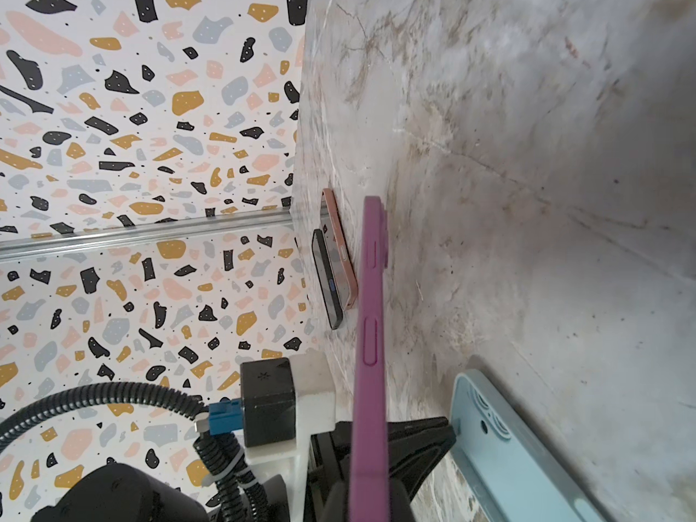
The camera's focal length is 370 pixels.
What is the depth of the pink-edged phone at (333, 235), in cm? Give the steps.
Real size ≈ 16.7 cm
Opposite edges: (322, 192), (352, 307)
Size in the image = √((352 - 322)² + (307 - 192)²) = 119 px
Distance = focal length · real size / size in the image = 370 · 16.7 / 119 = 51.9 cm
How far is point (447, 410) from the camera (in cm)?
27.6
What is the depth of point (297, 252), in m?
0.999
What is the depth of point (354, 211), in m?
0.420
